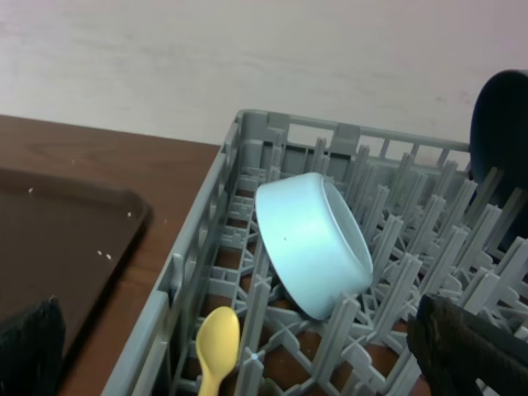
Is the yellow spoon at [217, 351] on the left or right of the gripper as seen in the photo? Going by the photo, left.
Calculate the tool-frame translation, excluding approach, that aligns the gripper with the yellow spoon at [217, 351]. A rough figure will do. Move the gripper 1 cm left and 13 cm down.
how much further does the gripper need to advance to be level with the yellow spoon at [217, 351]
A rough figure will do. About 11 cm along the axis.
